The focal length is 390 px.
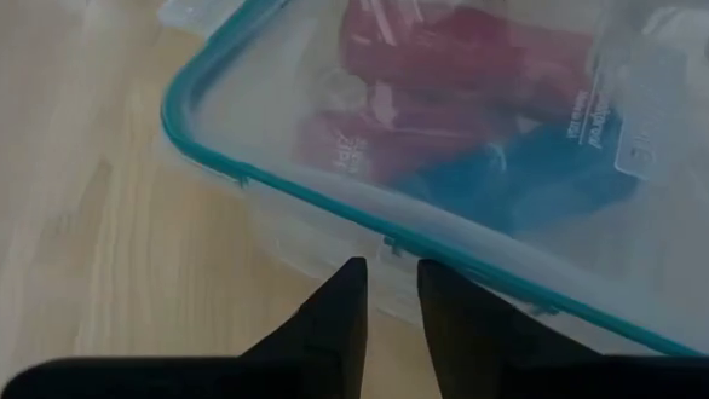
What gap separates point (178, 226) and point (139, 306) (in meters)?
0.041

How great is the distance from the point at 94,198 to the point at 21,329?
66mm

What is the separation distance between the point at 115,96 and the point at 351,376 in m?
0.233

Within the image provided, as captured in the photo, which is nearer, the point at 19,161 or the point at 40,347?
the point at 40,347

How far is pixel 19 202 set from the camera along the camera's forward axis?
0.201 meters

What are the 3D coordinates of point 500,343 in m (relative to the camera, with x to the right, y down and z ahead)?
(0.023, 0.023, 0.062)

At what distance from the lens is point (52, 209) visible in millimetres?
199

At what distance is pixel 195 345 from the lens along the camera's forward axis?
170 millimetres

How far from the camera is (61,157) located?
213 millimetres

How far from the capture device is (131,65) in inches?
9.64

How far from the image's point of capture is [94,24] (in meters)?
0.262

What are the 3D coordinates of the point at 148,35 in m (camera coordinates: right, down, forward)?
(-0.135, -0.107, 0.257)

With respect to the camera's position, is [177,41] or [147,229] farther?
[177,41]

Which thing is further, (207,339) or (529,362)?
(207,339)

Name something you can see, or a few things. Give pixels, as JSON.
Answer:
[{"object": "blue bandage", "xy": [516, 186]}]

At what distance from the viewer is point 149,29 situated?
10.24 inches

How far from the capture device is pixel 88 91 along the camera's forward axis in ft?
0.772
